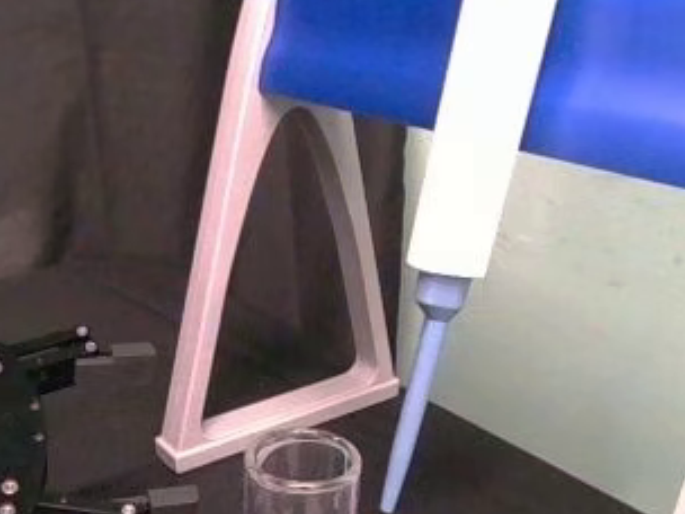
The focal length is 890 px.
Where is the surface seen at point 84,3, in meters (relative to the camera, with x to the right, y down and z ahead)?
(-0.212, -0.208, 0.722)

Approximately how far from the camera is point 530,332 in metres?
0.882

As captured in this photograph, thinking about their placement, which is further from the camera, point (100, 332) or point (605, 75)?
point (100, 332)

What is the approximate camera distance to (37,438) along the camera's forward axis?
31.2 cm

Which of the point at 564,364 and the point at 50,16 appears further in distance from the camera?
the point at 564,364

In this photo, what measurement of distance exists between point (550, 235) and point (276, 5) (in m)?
0.463

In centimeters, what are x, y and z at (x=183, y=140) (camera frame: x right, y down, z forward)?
(-14.3, -10.4, 79.6)

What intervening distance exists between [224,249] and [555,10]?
0.723 feet

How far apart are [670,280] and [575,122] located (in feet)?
1.613

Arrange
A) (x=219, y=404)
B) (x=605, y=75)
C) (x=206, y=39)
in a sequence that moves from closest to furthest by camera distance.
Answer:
(x=605, y=75), (x=219, y=404), (x=206, y=39)

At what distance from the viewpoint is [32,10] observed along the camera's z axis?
70.0 cm

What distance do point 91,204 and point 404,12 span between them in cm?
47.6

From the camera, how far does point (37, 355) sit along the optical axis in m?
0.353

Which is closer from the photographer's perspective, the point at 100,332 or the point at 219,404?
the point at 219,404

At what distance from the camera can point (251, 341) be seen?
654mm

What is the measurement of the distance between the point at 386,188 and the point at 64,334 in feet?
2.217

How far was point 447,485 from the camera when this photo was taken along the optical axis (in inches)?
19.72

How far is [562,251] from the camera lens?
2.732 ft

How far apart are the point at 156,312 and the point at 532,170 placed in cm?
36.5

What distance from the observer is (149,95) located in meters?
0.771

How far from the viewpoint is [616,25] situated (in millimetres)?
306

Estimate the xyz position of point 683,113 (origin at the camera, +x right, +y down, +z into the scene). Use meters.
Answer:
(0.102, -0.043, 0.288)

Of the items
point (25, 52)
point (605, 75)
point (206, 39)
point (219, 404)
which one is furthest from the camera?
point (206, 39)
